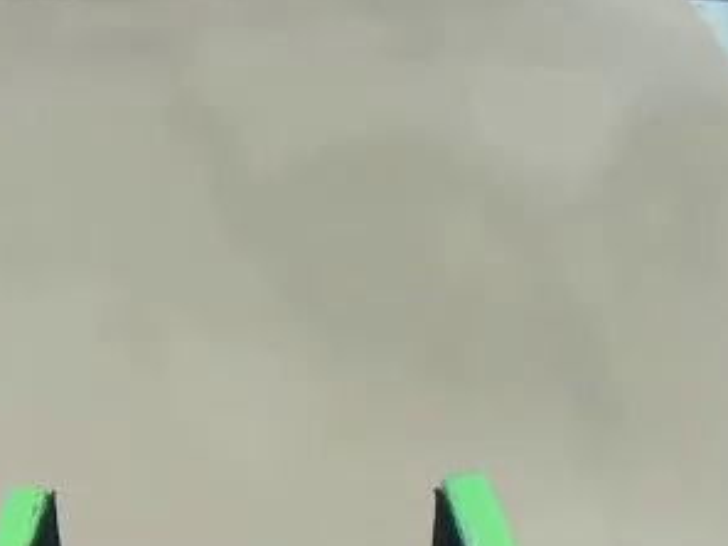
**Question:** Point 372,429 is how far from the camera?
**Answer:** 39.7 cm

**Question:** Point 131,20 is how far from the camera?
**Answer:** 61.5 cm

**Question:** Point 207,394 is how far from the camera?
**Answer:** 40.3 cm

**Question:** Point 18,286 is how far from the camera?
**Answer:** 44.0 cm

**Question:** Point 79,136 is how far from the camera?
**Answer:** 52.4 cm

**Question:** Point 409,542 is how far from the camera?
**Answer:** 36.0 cm

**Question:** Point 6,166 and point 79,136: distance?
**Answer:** 5.0 cm

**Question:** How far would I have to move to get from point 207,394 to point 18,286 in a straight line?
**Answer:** 12.4 cm

